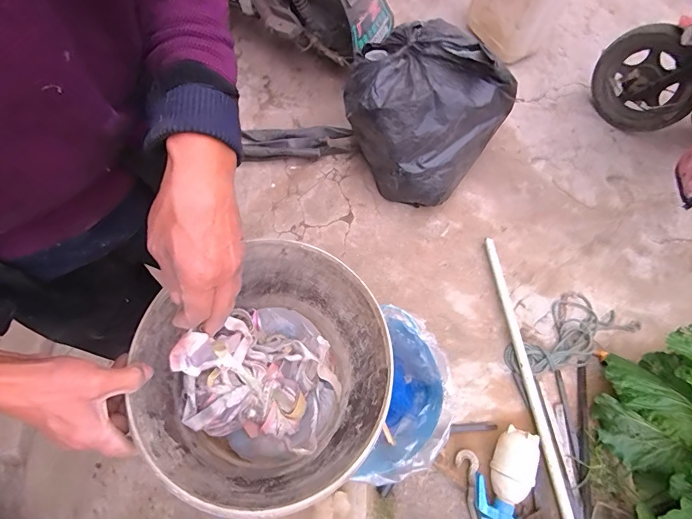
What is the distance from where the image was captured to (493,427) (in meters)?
1.174

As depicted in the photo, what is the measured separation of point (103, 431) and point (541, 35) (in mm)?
2292

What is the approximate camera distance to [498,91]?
120.6 cm

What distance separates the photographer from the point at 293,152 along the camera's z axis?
1.510 metres

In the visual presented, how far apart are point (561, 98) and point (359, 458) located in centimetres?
179.0

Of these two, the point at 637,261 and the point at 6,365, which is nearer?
the point at 6,365

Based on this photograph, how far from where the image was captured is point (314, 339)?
665 mm

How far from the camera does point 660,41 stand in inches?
53.64

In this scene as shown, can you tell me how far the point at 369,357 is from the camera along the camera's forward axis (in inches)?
21.23

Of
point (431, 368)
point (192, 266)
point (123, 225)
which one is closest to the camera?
point (192, 266)

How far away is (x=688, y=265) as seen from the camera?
4.542ft

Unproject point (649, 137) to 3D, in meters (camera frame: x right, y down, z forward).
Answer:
(1.225, -0.494, 1.534)

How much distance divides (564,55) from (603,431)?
5.256 ft

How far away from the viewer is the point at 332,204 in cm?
146.3

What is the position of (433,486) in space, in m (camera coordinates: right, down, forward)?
(0.246, 0.637, 1.090)

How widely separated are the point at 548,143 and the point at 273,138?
1.149 m

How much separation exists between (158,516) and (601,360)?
139.7 cm

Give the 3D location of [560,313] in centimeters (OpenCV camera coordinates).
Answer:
(72.8, 18.0, 130.0)

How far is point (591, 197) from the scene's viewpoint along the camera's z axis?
56.87 inches

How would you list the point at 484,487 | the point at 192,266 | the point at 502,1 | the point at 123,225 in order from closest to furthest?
the point at 192,266 < the point at 123,225 < the point at 484,487 < the point at 502,1

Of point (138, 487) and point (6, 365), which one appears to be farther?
point (138, 487)

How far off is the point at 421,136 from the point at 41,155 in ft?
3.630

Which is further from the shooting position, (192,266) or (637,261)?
(637,261)
